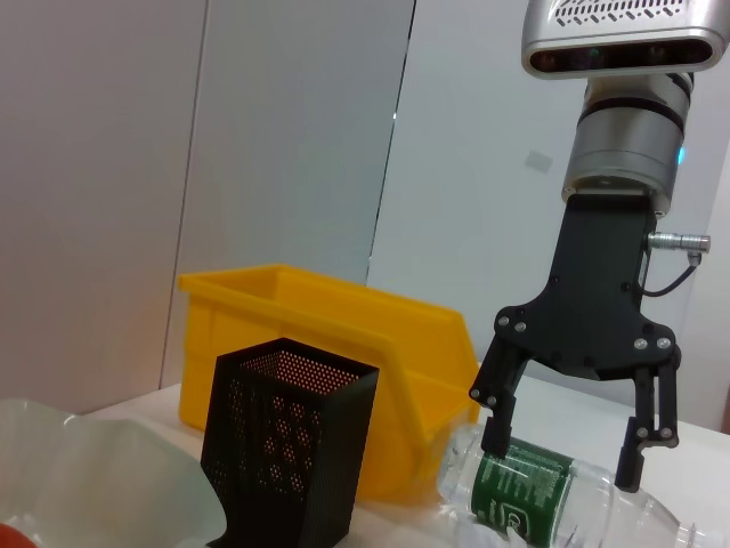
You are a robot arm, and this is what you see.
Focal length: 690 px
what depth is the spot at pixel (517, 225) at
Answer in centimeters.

Estimated at 89.7 cm.

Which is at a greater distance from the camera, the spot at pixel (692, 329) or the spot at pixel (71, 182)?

The spot at pixel (692, 329), it's more distant.

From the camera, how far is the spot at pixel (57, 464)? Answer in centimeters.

Looks like 40.6 cm.

